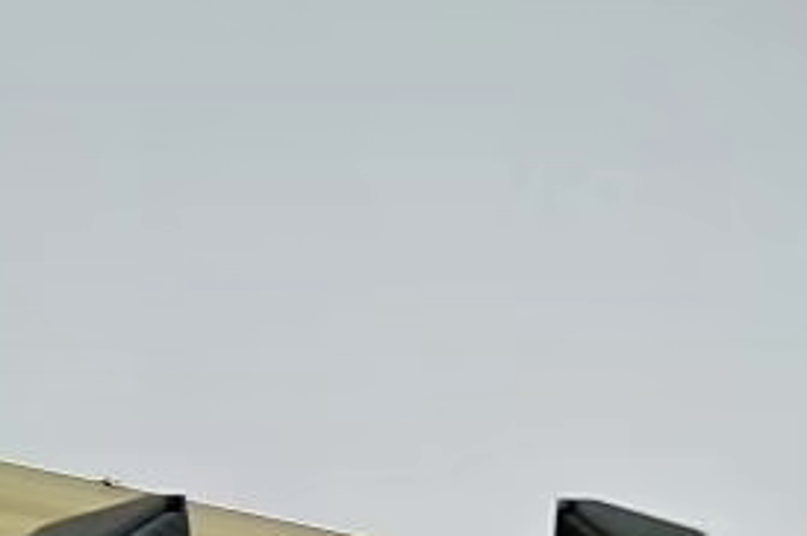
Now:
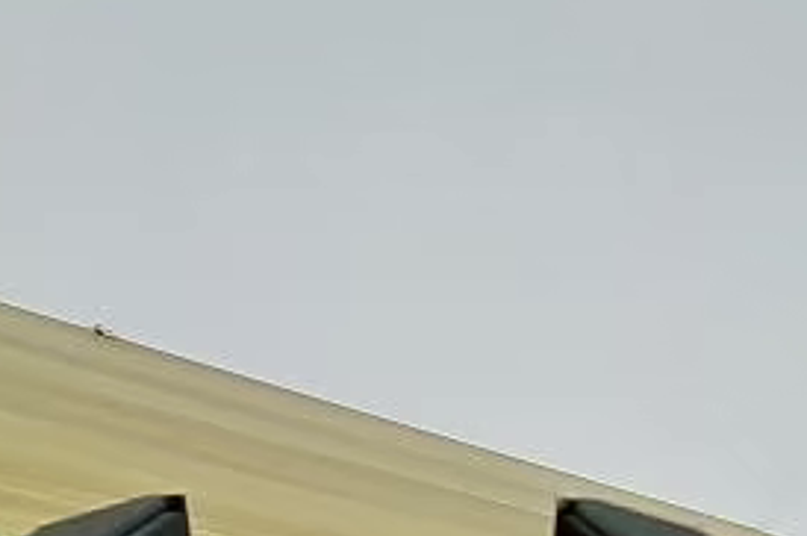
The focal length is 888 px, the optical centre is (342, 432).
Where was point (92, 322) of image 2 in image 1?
[98, 474]
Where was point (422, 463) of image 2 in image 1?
out of view
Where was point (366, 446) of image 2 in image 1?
out of view
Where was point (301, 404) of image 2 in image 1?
out of view
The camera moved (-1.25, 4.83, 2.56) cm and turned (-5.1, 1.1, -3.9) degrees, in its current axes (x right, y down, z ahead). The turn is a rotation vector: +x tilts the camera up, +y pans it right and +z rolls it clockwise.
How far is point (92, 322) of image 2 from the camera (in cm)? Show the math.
In image 1: (98, 474)
Lens distortion: small
Corrected for the turn = (98, 474) rotated by (5.1, -1.1, 3.9) degrees = (80, 378)
Disparity in y = 378 - 322 = 56 px
Pixels from centre = 378 - 432 = -54 px
Depth = (focal length * move down - pixels from centre * move ahead) / disparity = (888 * 4.83 - (-54) * 2.56) / 56 = (4289.04 - (-138.24)) / 56 = 4427.28 / 56 = 79.1 cm
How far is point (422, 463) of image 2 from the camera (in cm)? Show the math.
In image 1: out of view, so can't triangulate
Estimated depth: about 73.4 cm
